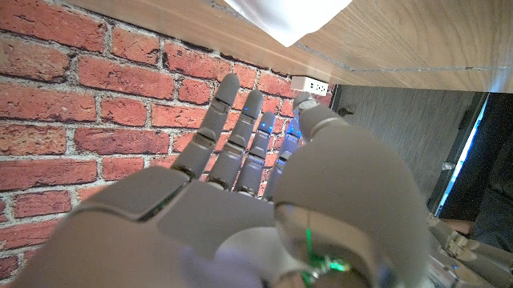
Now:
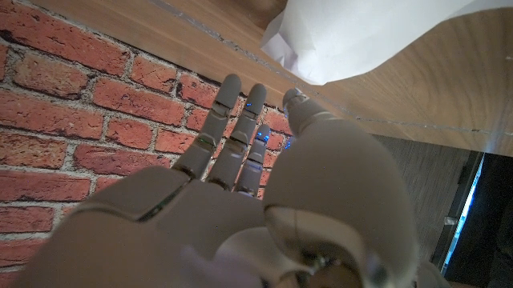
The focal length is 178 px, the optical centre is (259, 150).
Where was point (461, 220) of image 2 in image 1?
[458, 164]
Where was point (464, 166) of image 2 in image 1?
[466, 111]
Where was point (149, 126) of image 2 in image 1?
[141, 102]
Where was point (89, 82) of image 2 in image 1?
[71, 62]
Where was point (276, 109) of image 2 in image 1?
[269, 70]
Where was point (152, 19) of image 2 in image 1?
out of view
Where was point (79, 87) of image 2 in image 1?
[63, 69]
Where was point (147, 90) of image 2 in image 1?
[133, 64]
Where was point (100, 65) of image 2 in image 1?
[78, 41]
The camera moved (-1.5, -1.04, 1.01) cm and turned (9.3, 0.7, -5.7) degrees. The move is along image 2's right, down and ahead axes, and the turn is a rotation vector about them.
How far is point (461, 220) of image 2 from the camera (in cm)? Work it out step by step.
In image 1: (458, 164)
Lens distortion: small
Corrected for the turn = (458, 164) rotated by (-9.3, -0.7, 5.7) degrees = (456, 214)
Shift in y = 214 - 220 = -6 px, too small to triangulate
Estimated depth: about 116.6 cm
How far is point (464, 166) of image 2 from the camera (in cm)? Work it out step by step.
In image 1: (466, 111)
Lens distortion: small
Corrected for the turn = (466, 111) rotated by (-9.3, -0.7, 5.7) degrees = (460, 161)
Shift in y = 161 - 166 = -5 px, too small to triangulate
Estimated depth: about 120.0 cm
